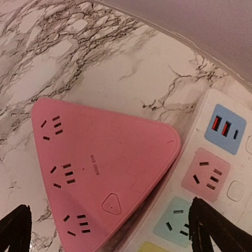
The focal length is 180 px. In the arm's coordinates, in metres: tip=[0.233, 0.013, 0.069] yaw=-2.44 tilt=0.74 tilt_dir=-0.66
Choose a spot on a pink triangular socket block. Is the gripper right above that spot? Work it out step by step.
Pink triangular socket block: pixel (99, 162)
Spot straight below the gripper: (114, 207)
Gap right in the picture ~ -0.011 m
Gap up in the picture ~ 0.032 m
Picture right, in the arm's axes = (cos(yaw), sin(yaw)) = (cos(-2.44), sin(-2.44)) = (-0.764, -0.645)
Picture up, in the arm's axes = (-sin(yaw), cos(yaw)) = (0.645, -0.764)
Move = gap right * picture right + gap up * picture up = -0.011 * (-0.764, -0.645) + 0.032 * (0.645, -0.764) = (0.029, -0.017) m
Goal = tip + move = (0.233, 0.013) + (0.029, -0.017) = (0.262, -0.004) m
Length of the move = sqrt(0.029**2 + (-0.017)**2) = 0.034 m
Lined up (within 0.02 m)? 0.034 >= 0.02, so no
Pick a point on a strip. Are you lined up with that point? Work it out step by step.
Strip: pixel (225, 157)
Spot straight below the gripper: (114, 207)
Gap right in the picture ~ 0.090 m
Gap up in the picture ~ 0.031 m
Picture right, in the arm's axes = (cos(yaw), sin(yaw)) = (cos(-2.44), sin(-2.44)) = (-0.764, -0.645)
Picture up, in the arm's axes = (-sin(yaw), cos(yaw)) = (0.645, -0.764)
Move = gap right * picture right + gap up * picture up = 0.090 * (-0.764, -0.645) + 0.031 * (0.645, -0.764) = (-0.049, -0.082) m
Goal = tip + move = (0.233, 0.013) + (-0.049, -0.082) = (0.184, -0.069) m
Length of the move = sqrt((-0.049)**2 + (-0.082)**2) = 0.096 m
Lined up (within 0.02 m)? 0.096 >= 0.02, so no
